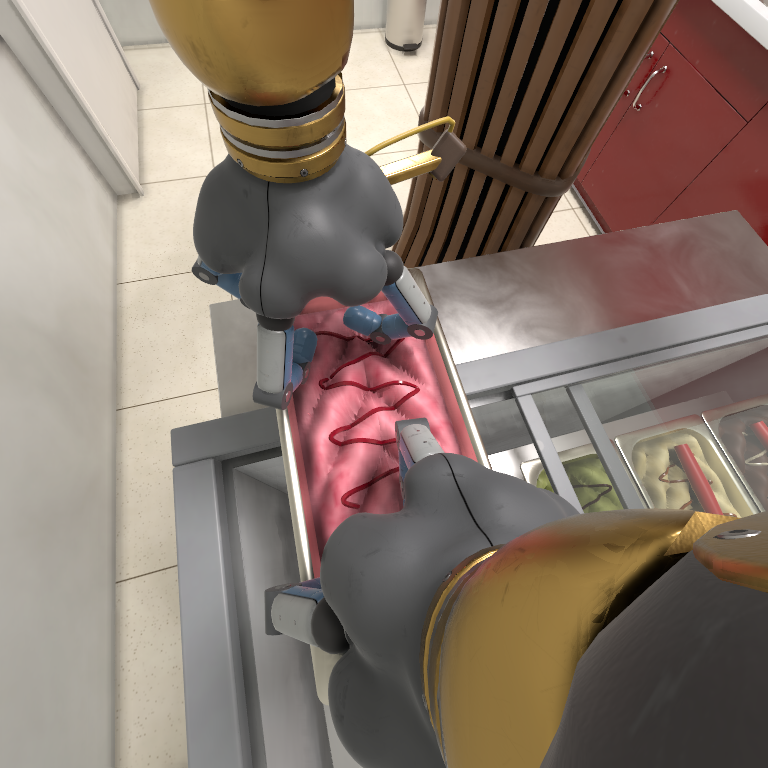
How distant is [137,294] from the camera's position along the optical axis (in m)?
1.517

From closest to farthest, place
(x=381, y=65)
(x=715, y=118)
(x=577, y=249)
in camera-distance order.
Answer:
1. (x=577, y=249)
2. (x=715, y=118)
3. (x=381, y=65)

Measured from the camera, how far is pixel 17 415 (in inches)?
35.70

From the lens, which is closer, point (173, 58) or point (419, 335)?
point (419, 335)

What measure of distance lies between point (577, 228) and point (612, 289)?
58.88 inches

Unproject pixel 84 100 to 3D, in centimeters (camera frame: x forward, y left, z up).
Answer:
(136.3, 114.7, 108.6)

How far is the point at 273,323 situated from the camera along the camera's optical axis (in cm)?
21.6

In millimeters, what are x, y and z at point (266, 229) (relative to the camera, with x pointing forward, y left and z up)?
(186, 61, 81)

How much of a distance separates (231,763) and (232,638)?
96 mm

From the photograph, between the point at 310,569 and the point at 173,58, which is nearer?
the point at 310,569

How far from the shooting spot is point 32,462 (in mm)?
919

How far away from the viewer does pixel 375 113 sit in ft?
6.795

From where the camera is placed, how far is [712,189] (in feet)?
4.103

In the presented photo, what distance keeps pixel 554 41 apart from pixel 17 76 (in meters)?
1.709

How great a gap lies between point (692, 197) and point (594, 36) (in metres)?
1.153

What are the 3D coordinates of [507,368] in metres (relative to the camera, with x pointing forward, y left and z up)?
(0.495, -0.172, 0.022)

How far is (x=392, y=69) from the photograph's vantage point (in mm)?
2246

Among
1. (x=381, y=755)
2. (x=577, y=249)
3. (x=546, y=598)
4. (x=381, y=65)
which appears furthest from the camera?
(x=381, y=65)

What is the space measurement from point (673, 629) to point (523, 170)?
35.08 inches

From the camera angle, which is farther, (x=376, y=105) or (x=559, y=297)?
(x=376, y=105)

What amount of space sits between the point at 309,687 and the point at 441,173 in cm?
74.9

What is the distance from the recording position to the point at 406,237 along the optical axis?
1028 millimetres

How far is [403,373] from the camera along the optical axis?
335mm
